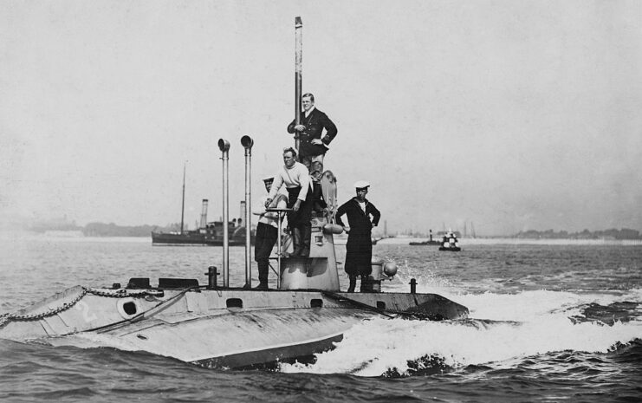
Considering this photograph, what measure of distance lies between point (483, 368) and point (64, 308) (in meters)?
7.07

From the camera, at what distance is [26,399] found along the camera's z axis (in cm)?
798

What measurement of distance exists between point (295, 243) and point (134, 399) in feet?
19.1

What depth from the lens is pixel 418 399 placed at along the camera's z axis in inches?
355

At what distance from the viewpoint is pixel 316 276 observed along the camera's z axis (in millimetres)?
13883

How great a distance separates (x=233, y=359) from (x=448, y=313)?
6564mm

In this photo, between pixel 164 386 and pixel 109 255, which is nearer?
pixel 164 386

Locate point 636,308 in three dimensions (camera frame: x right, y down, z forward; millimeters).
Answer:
(10221, 3482, 21875)

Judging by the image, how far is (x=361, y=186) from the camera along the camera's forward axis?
14961 mm

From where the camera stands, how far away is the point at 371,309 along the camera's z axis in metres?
13.4

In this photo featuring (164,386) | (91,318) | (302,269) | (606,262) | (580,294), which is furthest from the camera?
(606,262)

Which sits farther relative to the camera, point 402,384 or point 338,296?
point 338,296

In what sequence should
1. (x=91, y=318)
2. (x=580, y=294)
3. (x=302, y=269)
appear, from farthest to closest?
1. (x=580, y=294)
2. (x=302, y=269)
3. (x=91, y=318)

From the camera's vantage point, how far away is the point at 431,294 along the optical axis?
15250 mm

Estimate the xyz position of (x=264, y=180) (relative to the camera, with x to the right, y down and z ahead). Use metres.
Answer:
(-1.25, -0.46, 15.02)

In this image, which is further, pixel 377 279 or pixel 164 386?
pixel 377 279

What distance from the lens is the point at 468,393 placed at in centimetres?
955

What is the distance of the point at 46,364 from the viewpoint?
31.8ft

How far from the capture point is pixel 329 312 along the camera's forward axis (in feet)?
41.4

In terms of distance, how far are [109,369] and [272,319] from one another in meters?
2.97

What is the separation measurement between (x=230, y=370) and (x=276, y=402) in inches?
72.3

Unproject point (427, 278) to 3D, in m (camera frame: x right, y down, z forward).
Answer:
(6.29, 4.55, 39.84)

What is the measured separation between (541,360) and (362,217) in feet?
15.8
